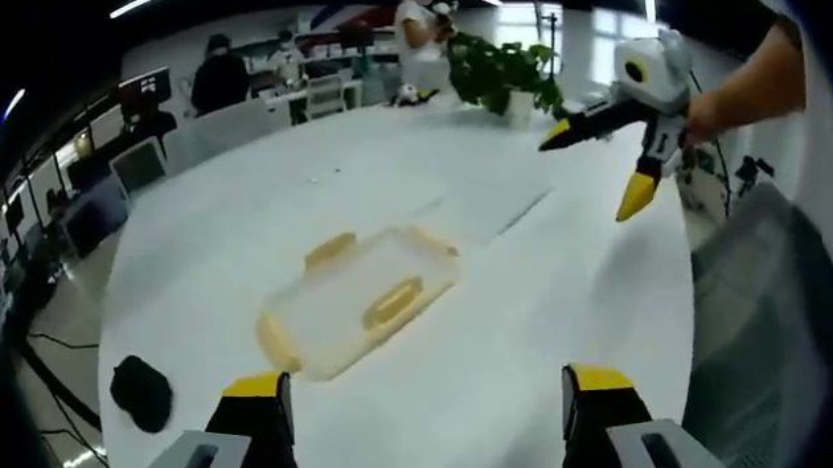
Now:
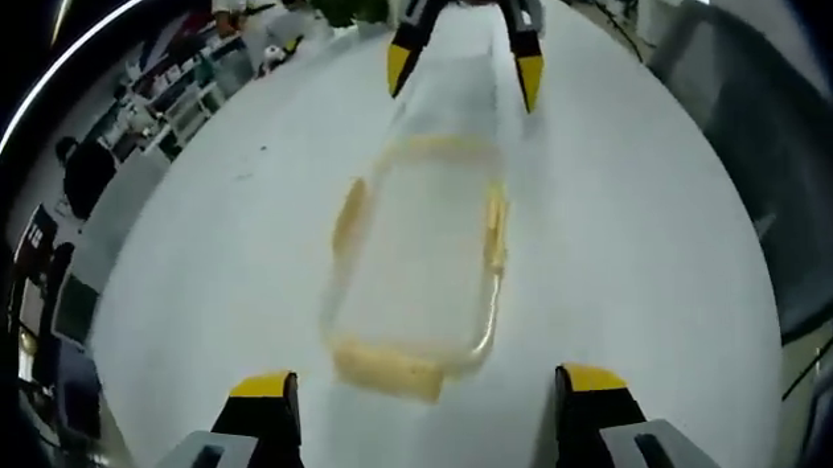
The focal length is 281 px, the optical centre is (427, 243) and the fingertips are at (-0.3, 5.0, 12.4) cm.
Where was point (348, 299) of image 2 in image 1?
[291, 298]
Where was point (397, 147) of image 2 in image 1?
[398, 228]
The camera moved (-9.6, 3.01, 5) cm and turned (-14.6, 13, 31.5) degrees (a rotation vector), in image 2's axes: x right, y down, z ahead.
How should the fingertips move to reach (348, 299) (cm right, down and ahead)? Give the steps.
Match in image 1: (291, 298)
Lens distortion: too large to triangulate
Depth by eye ≈ 18.0 cm
Right of the camera ≈ -5.3 cm
Down from the camera ≈ 3.8 cm
From the fingertips = (right, down, depth) - fingertips = (-5.3, 3.8, 18.0) - (-0.3, 5.0, 12.4) = (-5.0, -1.2, 5.6) cm
Between the fingers? no
